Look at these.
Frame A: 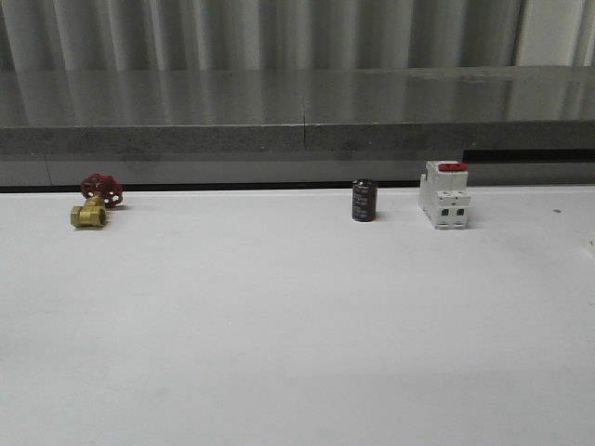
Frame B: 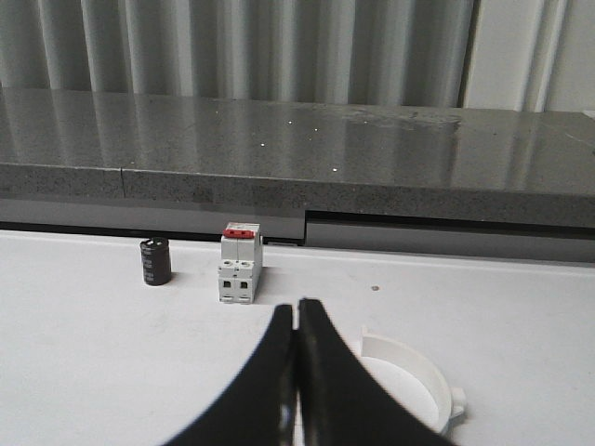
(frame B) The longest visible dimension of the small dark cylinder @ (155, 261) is 5 centimetres.
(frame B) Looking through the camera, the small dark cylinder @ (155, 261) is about 49 centimetres away.
